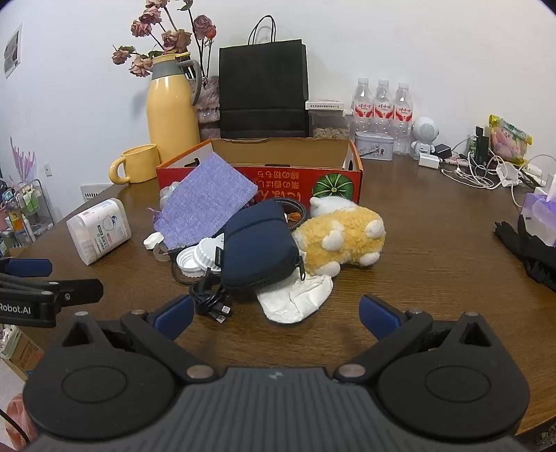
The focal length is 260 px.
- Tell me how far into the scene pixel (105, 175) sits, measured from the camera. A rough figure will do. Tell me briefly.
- About 105 cm.
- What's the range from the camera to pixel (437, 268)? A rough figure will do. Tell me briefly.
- About 26 cm from the camera.
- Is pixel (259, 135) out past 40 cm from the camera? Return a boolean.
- True
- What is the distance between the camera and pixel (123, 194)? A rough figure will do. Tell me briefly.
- 51 cm from the camera.
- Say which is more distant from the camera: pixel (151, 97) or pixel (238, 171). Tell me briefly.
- Pixel (151, 97).
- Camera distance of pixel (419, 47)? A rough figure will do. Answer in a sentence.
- It's 55 cm away.
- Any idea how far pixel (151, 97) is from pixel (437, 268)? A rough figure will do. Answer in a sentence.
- It's about 70 cm.
